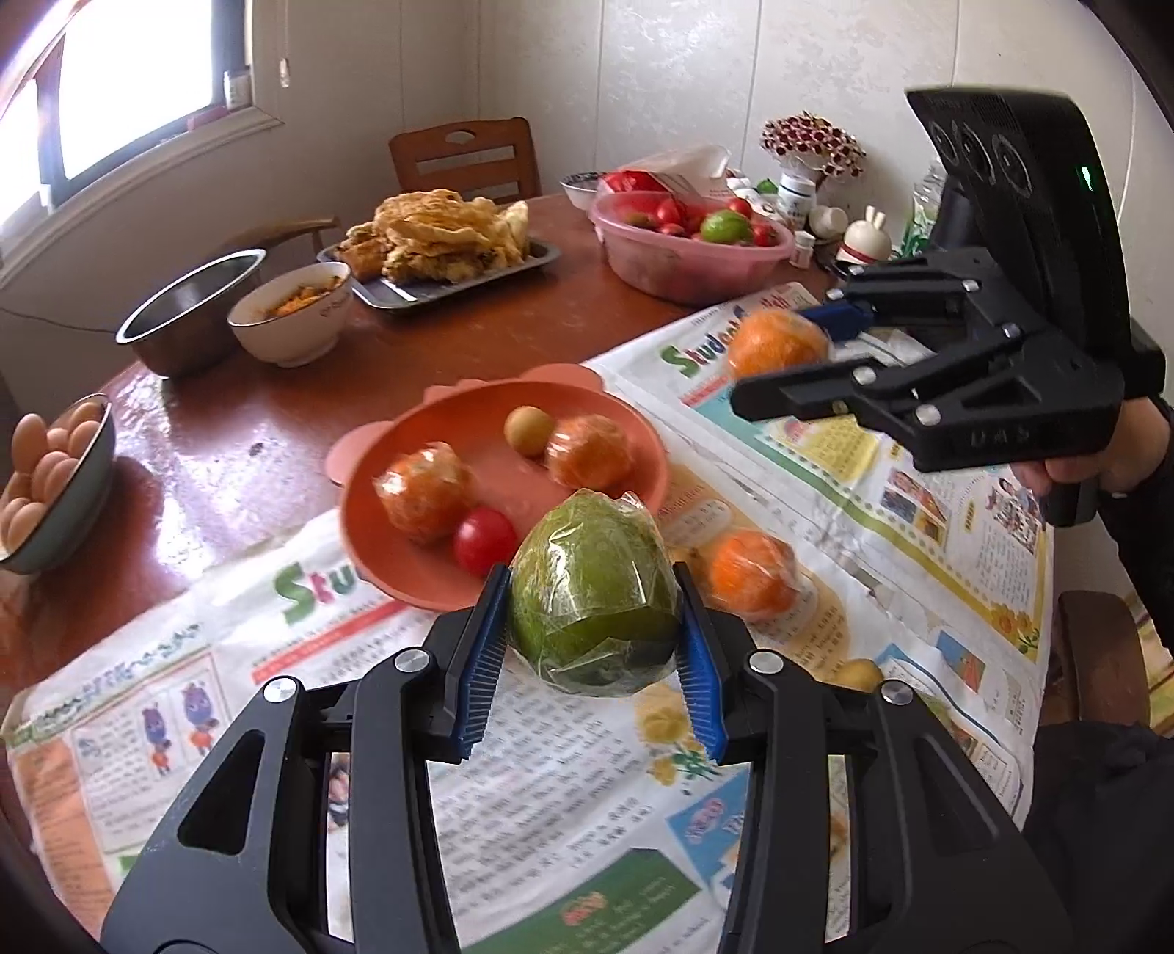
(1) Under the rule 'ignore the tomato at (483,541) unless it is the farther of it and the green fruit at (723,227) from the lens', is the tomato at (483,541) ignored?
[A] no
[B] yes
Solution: [B]
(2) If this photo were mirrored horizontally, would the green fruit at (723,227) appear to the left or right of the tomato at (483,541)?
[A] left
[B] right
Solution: [A]
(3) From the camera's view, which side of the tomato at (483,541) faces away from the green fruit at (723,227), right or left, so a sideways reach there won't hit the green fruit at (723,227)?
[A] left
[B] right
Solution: [A]
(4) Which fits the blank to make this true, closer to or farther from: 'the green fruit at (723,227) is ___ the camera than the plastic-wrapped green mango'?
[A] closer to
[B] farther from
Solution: [B]
